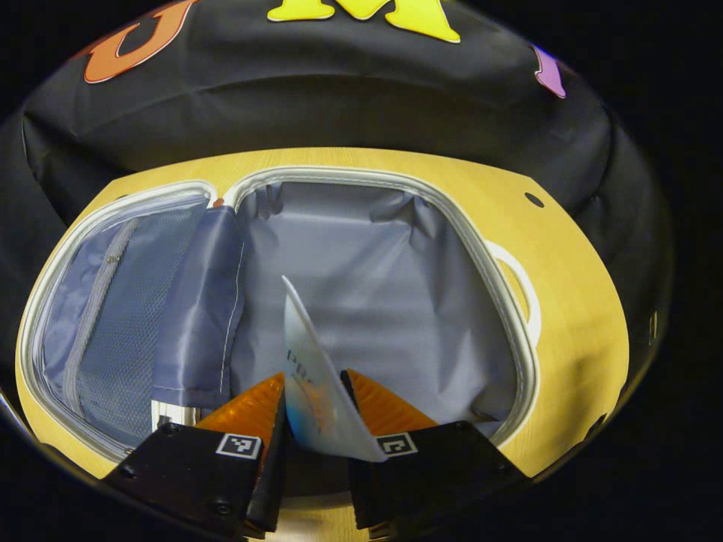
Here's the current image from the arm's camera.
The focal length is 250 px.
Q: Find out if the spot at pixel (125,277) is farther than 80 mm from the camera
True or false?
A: true
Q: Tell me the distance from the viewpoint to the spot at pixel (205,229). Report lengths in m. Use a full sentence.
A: From the lens, the spot at pixel (205,229) is about 0.142 m away.
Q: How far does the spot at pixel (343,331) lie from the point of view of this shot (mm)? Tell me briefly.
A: The spot at pixel (343,331) sits 179 mm from the camera.
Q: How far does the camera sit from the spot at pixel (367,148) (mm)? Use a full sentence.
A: Along the camera's viewing axis, the spot at pixel (367,148) is 407 mm out.
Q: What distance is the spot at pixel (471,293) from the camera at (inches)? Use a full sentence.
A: The camera is separated from the spot at pixel (471,293) by 6.8 in.
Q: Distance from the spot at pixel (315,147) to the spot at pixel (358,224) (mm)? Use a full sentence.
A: The real-world distance between the spot at pixel (358,224) and the spot at pixel (315,147) is approximately 263 mm.
